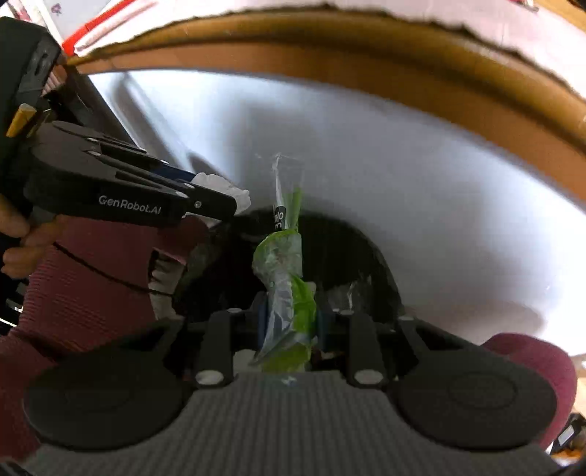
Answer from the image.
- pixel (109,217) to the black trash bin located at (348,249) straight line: 11.8 inches
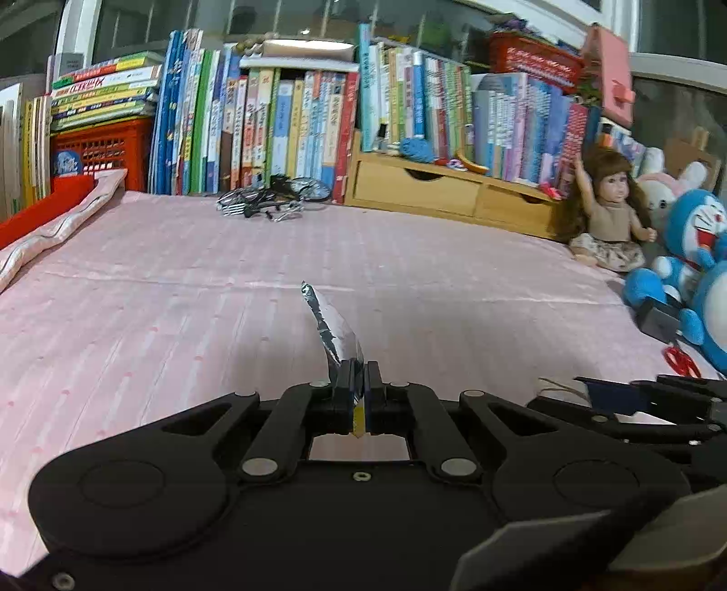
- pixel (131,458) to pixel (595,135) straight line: 32.7 inches
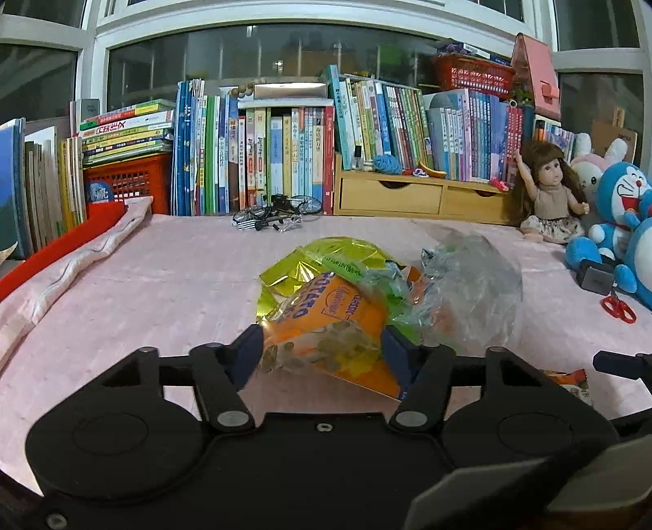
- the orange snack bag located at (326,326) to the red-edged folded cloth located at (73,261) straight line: 14.4 inches
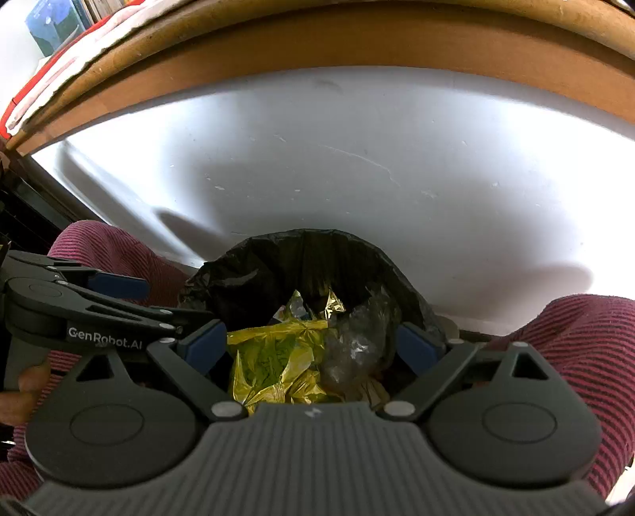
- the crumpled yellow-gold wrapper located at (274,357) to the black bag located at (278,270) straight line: 4.5 inches
